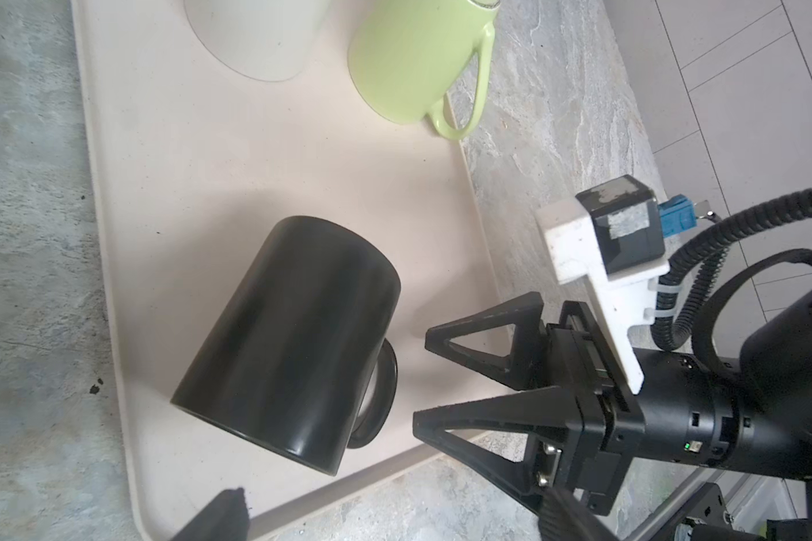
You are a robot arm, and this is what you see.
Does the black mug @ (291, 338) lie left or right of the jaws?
Left
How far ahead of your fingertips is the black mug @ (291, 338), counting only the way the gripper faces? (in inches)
3.0 inches
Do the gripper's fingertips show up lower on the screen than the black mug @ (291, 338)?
Yes
